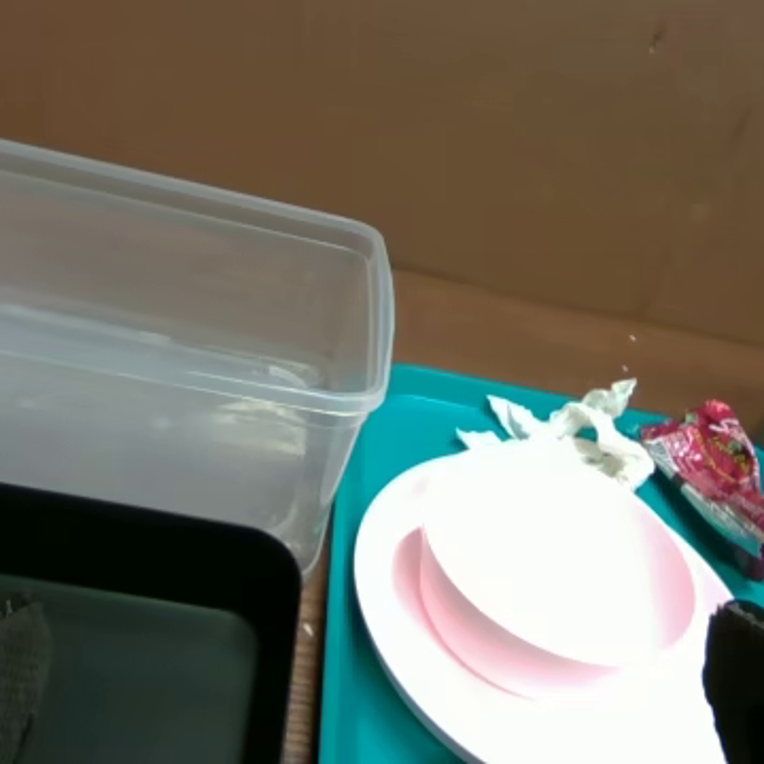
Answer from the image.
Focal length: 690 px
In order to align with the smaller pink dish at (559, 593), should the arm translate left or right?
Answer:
Looks like right.
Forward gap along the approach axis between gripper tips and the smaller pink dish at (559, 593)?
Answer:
About 148 mm, forward only.
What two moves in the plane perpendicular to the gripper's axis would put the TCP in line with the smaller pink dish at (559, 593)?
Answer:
Go 74 mm to the right and 131 mm down.
